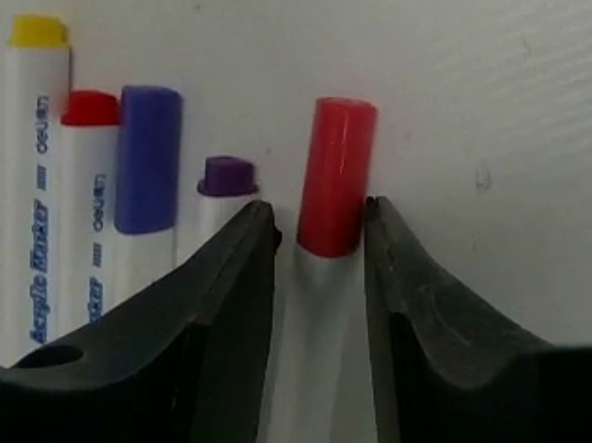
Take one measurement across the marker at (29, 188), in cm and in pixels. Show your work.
Actual size: about 1.2 cm
Opposite edges: (6, 188), (57, 189)
Size in pixels = sqrt((57 - 6)^2 + (189 - 188)^2) = 51 px
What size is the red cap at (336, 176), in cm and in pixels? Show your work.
Actual size: about 3.2 cm
Opposite edges: (325, 257), (347, 100)
Size in pixels = sqrt((347 - 325)^2 + (257 - 100)^2) = 159 px
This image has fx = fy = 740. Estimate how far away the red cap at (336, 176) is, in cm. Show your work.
Depth = focal length * actual size / size in pixels = 740 * 3.2 / 159 = 14.9 cm
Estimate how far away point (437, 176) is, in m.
0.147
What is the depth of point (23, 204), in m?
0.163
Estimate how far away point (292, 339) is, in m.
0.153
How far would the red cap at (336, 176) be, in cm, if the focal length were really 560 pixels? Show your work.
Depth = focal length * actual size / size in pixels = 560 * 3.2 / 159 = 11.3 cm
